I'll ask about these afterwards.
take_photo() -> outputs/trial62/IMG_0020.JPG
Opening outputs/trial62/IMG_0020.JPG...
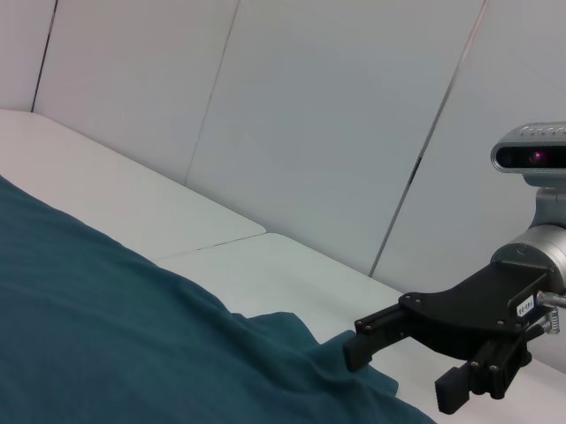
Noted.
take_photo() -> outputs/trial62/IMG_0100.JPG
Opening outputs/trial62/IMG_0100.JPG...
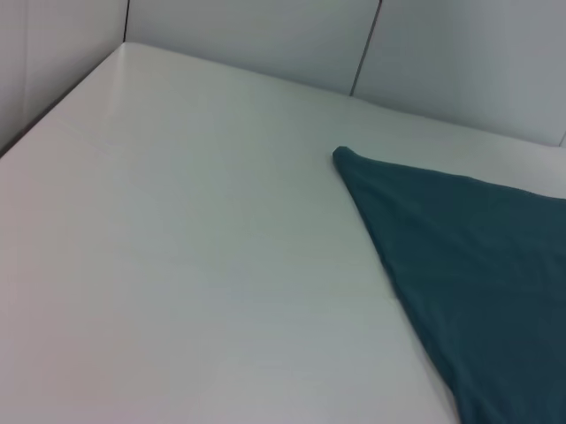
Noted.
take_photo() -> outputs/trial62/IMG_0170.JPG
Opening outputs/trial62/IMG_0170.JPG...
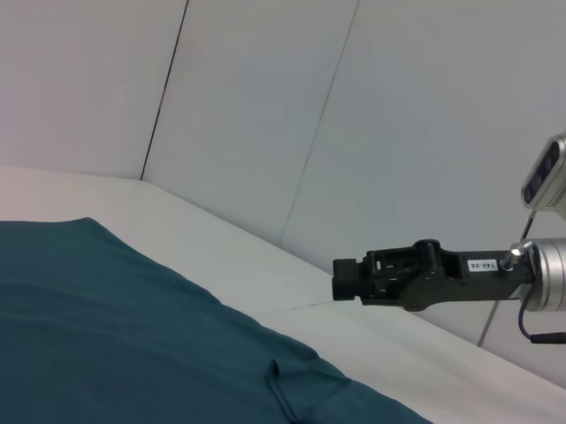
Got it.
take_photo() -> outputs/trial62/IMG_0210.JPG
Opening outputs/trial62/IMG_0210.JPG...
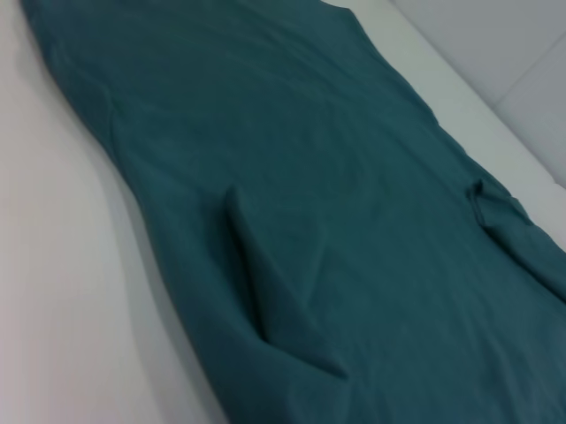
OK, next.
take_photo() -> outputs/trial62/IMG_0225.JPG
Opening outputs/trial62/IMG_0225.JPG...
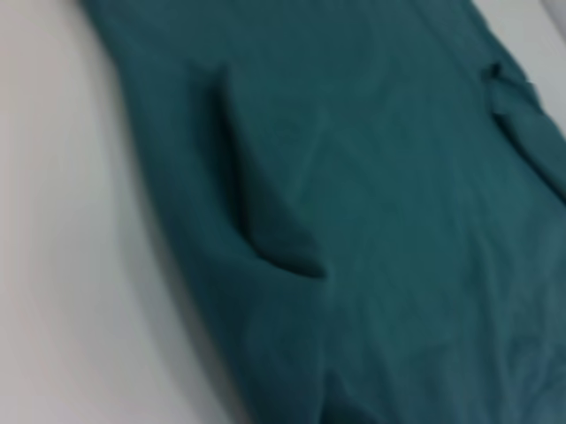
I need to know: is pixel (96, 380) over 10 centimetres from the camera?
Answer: yes
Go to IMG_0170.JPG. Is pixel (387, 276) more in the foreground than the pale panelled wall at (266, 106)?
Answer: yes
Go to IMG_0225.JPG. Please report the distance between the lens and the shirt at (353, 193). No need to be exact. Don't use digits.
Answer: thirty centimetres
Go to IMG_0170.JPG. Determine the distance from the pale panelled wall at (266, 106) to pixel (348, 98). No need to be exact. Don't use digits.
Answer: seventeen centimetres
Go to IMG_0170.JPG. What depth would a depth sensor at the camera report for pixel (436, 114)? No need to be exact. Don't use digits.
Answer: eighty-five centimetres
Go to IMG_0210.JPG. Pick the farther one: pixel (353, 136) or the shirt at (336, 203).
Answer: pixel (353, 136)
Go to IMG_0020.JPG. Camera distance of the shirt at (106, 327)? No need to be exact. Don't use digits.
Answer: forty-six centimetres
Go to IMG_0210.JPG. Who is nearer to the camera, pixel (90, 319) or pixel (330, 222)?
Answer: pixel (90, 319)
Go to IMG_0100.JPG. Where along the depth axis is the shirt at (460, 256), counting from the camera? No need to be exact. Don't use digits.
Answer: forty-nine centimetres
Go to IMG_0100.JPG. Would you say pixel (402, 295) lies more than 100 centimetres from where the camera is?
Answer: no
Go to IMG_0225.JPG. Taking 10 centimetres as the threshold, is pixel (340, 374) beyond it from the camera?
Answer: yes
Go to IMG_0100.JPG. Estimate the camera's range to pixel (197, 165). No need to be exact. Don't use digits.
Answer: fifty-two centimetres
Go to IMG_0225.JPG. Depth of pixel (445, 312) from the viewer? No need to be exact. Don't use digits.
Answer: thirty centimetres
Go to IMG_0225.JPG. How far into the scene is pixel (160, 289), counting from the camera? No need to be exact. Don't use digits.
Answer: twenty centimetres
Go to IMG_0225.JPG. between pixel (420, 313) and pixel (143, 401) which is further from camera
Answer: pixel (420, 313)
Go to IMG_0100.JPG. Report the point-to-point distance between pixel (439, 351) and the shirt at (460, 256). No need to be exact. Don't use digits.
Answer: fifteen centimetres
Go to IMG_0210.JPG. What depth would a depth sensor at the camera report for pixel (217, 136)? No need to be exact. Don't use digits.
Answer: thirty-five centimetres
